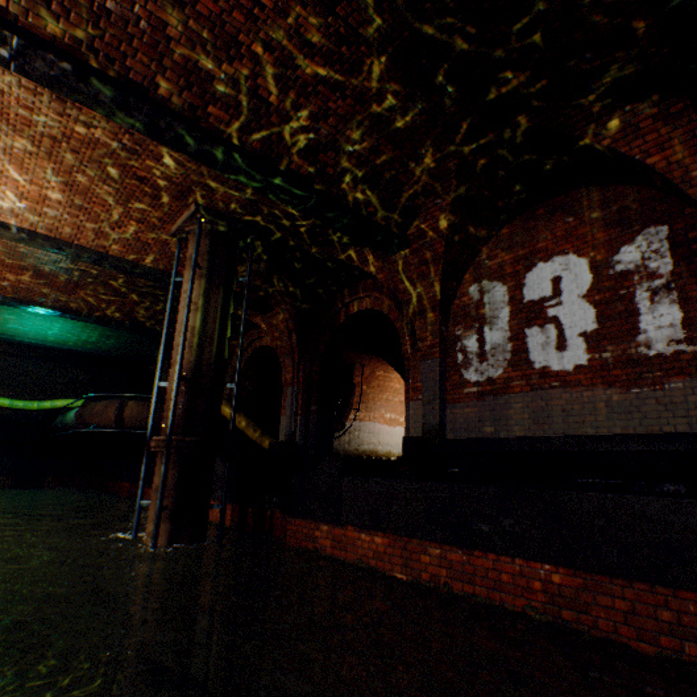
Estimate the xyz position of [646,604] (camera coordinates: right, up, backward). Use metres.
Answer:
(2.49, -2.14, -3.40)

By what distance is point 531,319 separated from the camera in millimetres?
7102

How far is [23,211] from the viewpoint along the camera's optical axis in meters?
8.13

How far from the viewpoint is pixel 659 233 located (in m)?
5.87

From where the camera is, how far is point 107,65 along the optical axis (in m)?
4.93

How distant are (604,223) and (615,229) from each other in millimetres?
233

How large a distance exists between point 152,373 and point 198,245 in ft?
57.2

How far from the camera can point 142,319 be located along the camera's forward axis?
14.0 m

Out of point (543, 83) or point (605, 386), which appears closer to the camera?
point (543, 83)

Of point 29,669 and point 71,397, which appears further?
point 71,397

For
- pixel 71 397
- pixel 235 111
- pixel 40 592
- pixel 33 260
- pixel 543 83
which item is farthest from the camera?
pixel 71 397

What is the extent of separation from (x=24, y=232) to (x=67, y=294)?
4355 millimetres

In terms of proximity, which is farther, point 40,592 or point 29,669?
point 40,592

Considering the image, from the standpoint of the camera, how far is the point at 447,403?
8.08 meters

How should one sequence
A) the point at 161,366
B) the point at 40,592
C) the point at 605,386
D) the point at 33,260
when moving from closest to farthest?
the point at 605,386, the point at 161,366, the point at 33,260, the point at 40,592

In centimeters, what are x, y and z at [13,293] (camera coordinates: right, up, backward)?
(-928, 152, -1211)

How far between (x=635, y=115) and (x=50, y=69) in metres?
6.85

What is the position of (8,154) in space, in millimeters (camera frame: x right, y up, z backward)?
(-5377, 3066, -6954)

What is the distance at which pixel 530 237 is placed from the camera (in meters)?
7.44

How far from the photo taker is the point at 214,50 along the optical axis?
4878 mm

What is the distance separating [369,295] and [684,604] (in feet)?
27.0

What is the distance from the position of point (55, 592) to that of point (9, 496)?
4349mm

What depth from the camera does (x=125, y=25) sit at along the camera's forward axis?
15.1 ft
